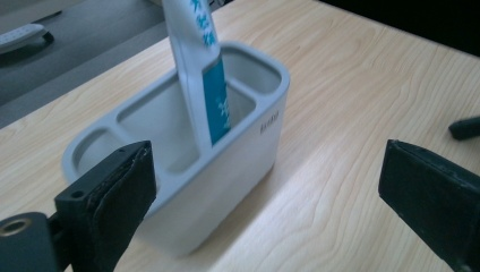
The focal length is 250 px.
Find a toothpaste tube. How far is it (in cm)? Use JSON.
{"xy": [194, 42], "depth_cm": 15.0}
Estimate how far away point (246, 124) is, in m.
0.149
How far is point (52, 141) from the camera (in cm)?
29.0
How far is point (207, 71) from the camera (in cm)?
15.9
